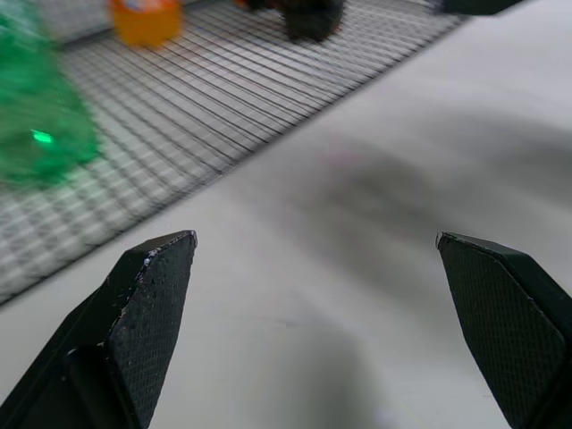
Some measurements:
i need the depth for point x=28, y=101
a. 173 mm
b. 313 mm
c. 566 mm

a. 173 mm

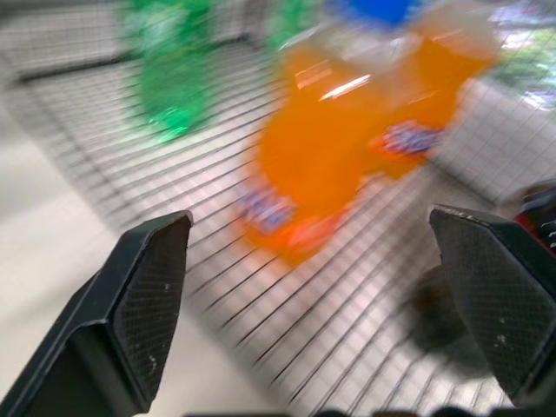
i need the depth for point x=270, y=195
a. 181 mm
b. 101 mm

a. 181 mm

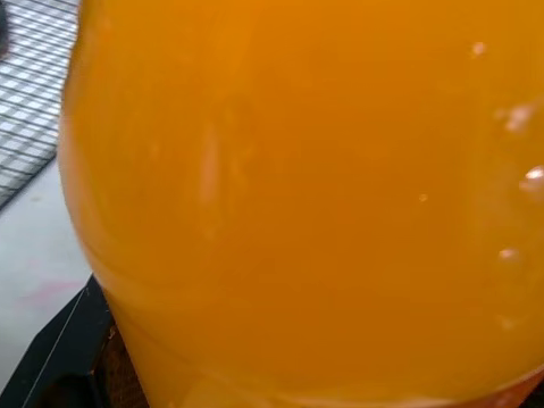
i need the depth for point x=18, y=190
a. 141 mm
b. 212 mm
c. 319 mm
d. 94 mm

b. 212 mm

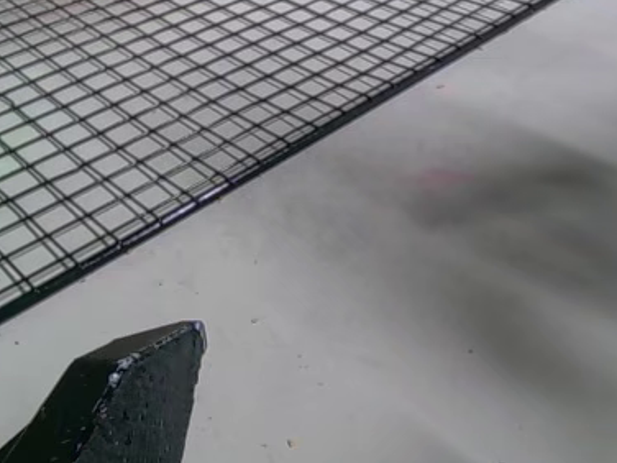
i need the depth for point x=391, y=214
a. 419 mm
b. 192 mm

b. 192 mm

